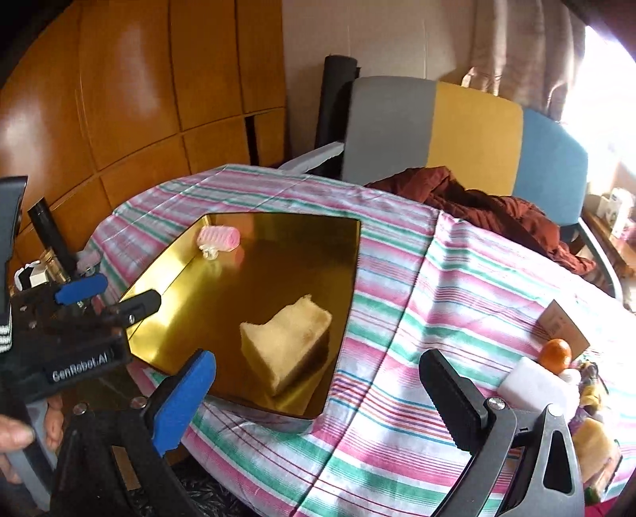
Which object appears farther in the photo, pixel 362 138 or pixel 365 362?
pixel 362 138

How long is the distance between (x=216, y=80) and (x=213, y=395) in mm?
1205

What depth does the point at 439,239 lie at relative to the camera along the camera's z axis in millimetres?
392

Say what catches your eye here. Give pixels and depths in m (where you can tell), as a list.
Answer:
- dark red garment (497, 207): 0.471 m
- cardboard box (563, 326)
- pink hair roller (219, 238): 0.372 m
- gold tray (239, 278): 0.335 m
- yellow sponge (288, 344): 0.194 m
- white block (537, 384)

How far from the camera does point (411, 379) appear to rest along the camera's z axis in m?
0.220

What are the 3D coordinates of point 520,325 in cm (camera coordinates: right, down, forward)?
(28.2, 6.5, 24.8)

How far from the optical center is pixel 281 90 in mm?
1129

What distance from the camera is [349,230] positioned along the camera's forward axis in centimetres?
35.2

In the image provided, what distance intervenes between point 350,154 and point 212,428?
1102mm

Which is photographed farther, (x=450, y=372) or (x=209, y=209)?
(x=209, y=209)

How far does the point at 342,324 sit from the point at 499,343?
0.665 ft

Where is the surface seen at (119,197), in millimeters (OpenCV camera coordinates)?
(-709, -294, 630)

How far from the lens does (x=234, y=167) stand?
0.740 m

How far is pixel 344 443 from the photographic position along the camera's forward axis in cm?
17.4

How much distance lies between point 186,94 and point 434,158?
104.9 centimetres

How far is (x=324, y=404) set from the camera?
0.155m

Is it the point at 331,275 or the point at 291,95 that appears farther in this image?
the point at 291,95

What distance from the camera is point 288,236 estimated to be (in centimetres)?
39.1
